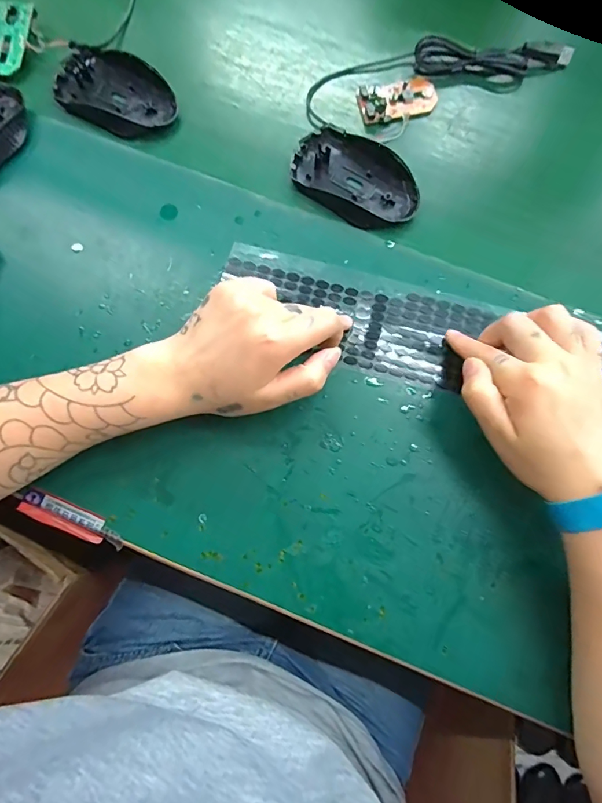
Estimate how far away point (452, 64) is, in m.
0.379
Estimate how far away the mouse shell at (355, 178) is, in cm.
37.1
